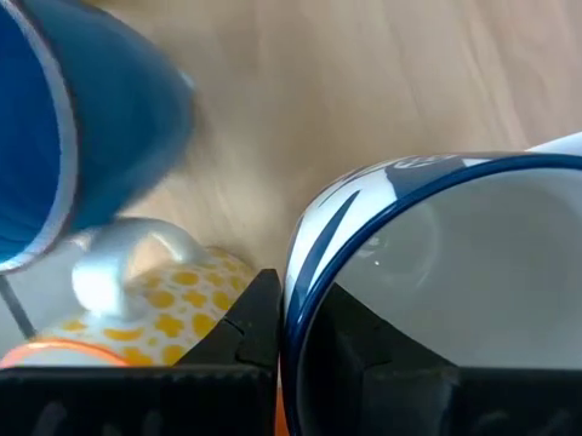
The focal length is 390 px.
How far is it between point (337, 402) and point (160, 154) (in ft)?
0.380

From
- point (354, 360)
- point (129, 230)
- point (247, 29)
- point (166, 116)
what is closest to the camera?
point (354, 360)

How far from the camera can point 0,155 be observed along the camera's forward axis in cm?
13.7

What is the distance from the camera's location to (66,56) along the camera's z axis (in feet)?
0.304

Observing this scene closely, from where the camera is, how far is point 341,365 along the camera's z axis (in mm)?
68

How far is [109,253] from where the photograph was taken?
115 millimetres

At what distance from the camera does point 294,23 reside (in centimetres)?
17.1

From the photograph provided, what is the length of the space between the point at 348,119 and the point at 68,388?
6.42 inches

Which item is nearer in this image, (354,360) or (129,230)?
(354,360)

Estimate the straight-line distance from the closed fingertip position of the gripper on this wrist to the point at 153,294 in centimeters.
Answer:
5.7

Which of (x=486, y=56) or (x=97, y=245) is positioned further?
(x=486, y=56)

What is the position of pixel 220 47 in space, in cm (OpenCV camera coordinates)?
(-3.3, -7.9, 18.0)

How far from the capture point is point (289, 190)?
192mm

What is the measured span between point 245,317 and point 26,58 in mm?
142

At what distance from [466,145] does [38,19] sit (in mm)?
196

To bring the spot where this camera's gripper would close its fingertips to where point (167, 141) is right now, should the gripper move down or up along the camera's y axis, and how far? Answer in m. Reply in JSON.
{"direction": "up", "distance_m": 0.052}

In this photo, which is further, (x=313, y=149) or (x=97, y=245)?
(x=313, y=149)

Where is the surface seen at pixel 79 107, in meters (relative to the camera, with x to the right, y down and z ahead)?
(-0.053, -0.028, 0.094)

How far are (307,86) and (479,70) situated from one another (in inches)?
3.57

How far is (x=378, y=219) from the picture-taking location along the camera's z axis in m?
0.074

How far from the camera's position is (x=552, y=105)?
201 mm

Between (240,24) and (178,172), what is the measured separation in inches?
3.03

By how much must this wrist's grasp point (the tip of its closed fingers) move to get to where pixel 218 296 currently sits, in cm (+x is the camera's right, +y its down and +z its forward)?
(-3.0, 1.1, 4.5)

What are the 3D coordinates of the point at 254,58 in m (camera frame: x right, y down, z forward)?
(-0.017, -0.073, 0.178)

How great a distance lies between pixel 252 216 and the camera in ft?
0.652

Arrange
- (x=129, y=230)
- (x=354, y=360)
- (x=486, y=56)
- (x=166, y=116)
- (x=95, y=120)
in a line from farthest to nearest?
(x=486, y=56)
(x=166, y=116)
(x=129, y=230)
(x=95, y=120)
(x=354, y=360)

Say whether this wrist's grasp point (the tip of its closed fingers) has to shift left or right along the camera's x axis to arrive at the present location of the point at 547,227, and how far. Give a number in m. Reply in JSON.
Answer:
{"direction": "right", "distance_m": 0.070}
